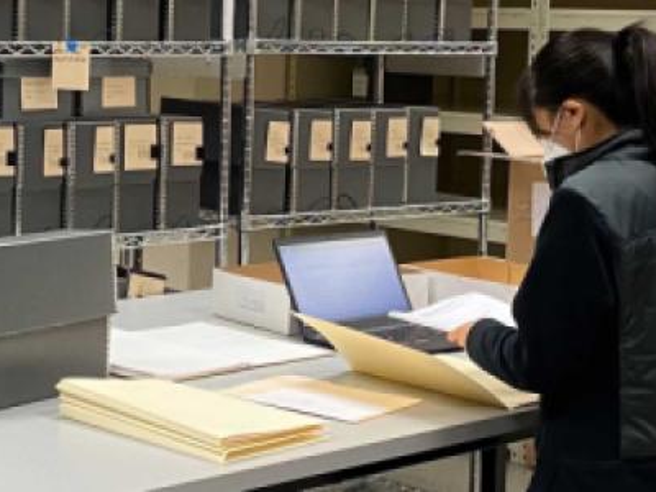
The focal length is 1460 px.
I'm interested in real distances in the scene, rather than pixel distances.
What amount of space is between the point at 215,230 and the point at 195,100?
1.35ft

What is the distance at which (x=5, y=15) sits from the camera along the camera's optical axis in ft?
11.2

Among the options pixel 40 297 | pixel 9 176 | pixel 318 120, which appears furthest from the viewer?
pixel 318 120

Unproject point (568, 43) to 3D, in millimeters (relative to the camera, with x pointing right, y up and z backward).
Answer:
(330, 278, -1992)

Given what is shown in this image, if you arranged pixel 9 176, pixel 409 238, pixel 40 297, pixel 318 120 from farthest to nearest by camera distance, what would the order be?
pixel 409 238 > pixel 318 120 > pixel 9 176 > pixel 40 297

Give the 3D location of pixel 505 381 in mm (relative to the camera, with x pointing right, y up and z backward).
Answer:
(247, -188, -2020)

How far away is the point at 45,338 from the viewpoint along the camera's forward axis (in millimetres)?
2065

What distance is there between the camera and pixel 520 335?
1.96 m

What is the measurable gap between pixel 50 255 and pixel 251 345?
0.53 m

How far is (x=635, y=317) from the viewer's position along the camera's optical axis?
6.29ft

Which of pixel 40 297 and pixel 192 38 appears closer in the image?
pixel 40 297

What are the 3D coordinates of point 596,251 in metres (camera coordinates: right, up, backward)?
(0.35, -0.01, -1.88)

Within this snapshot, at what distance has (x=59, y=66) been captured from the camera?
11.4ft

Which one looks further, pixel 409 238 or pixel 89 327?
pixel 409 238

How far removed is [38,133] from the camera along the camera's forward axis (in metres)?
3.49

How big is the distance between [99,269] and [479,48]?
2636 millimetres

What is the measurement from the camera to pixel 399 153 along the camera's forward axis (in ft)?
14.2

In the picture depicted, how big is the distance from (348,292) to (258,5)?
1.60m

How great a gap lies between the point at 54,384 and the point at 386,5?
8.07ft

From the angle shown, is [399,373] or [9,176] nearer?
[399,373]

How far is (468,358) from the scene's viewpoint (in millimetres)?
2324

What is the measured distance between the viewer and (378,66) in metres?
4.76

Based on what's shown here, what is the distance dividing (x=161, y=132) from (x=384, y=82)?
157 cm
